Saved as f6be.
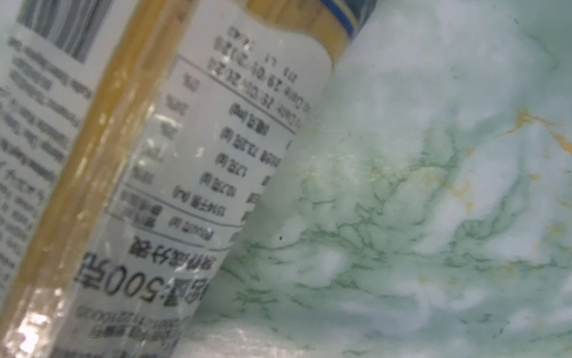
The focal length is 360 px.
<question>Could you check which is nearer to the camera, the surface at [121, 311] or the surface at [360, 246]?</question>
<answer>The surface at [121, 311].</answer>
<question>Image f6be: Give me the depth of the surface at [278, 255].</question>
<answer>~11.3 centimetres.</answer>
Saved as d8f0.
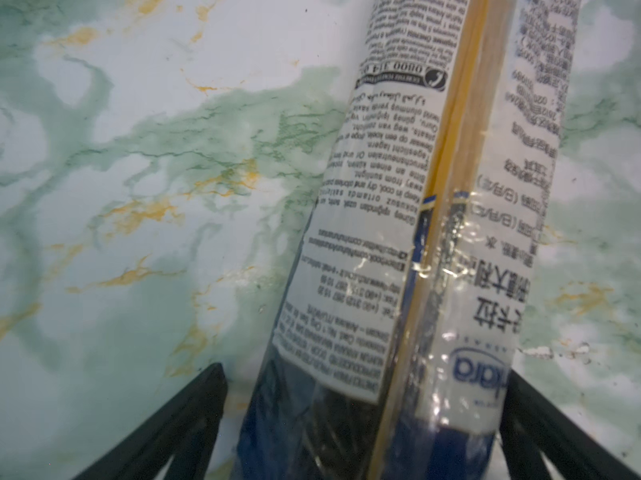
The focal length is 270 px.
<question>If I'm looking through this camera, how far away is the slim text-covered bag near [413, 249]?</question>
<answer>~6.9 centimetres.</answer>
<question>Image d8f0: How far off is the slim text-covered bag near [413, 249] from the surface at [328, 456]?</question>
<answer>~5.1 centimetres.</answer>
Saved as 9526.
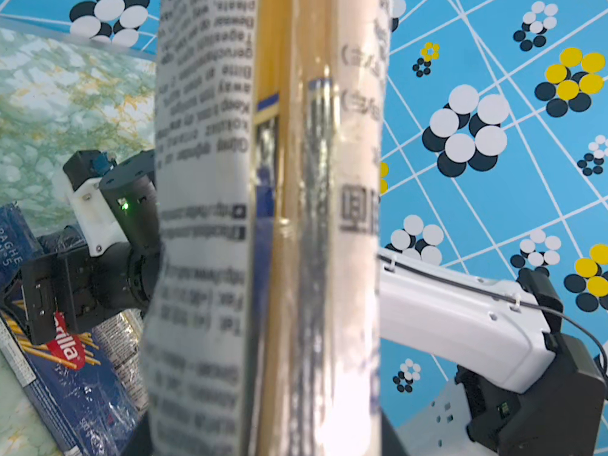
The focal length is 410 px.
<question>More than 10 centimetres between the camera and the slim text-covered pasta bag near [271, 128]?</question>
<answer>No.</answer>
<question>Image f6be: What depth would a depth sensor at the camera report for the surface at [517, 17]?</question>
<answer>~10.9 centimetres.</answer>
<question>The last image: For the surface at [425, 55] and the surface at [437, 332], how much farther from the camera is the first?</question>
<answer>~39.3 centimetres.</answer>
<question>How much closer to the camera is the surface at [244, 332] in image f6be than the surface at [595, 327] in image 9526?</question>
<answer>58.3 centimetres.</answer>
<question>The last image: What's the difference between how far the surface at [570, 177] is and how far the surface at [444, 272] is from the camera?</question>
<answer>~32.7 centimetres.</answer>
